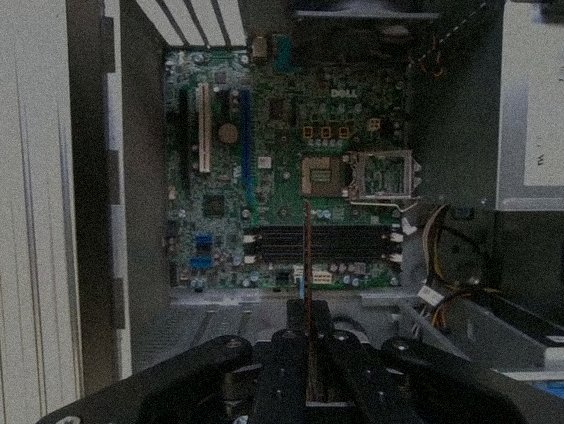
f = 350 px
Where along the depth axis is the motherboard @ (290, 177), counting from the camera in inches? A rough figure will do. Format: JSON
{"answer_in": 14}
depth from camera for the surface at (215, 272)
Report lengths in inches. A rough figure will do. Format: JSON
{"answer_in": 15}
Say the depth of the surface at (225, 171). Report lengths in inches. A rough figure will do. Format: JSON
{"answer_in": 14}
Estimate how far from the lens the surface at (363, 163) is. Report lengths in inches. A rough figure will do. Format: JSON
{"answer_in": 14}
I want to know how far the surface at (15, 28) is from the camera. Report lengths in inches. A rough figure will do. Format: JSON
{"answer_in": 14}
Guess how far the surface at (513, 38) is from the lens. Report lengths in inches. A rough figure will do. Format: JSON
{"answer_in": 8}
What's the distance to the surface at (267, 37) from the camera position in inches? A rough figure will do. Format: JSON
{"answer_in": 13}
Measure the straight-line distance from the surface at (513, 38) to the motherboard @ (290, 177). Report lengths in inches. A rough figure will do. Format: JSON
{"answer_in": 8}
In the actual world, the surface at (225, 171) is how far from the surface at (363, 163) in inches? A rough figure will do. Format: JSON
{"answer_in": 6}
